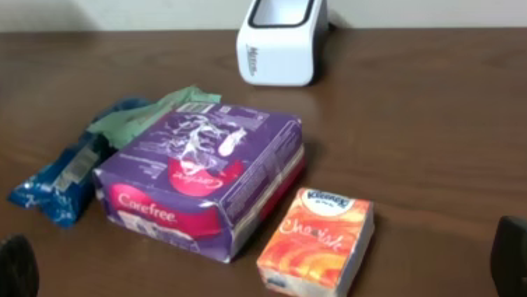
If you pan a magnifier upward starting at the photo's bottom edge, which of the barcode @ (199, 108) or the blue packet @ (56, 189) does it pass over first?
the blue packet
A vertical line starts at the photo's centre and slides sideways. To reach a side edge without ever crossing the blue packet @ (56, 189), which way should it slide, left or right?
right
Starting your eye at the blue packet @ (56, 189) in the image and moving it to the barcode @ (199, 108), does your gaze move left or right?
right
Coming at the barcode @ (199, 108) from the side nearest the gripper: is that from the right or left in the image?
right
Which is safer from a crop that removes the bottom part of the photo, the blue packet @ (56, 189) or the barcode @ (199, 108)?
the barcode
